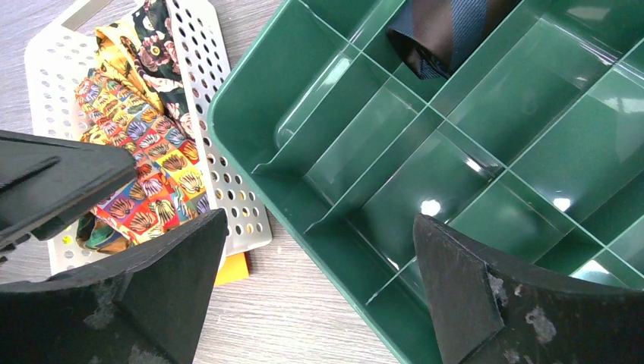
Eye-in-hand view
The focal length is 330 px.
If I push the basket located at x=59, y=53 from its left side, will it move toward the centre or away from the centre of the photo?

toward the centre

Turned upside down by a half turn, would the image show the basket located at x=59, y=53 in its left half?

no

